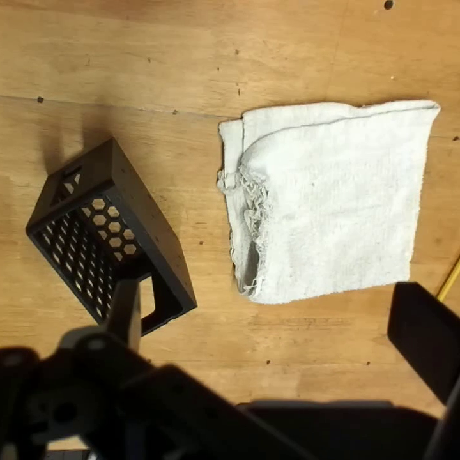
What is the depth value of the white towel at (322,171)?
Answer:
About 49.2 centimeters.
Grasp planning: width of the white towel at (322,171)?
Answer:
About 21.6 centimeters.
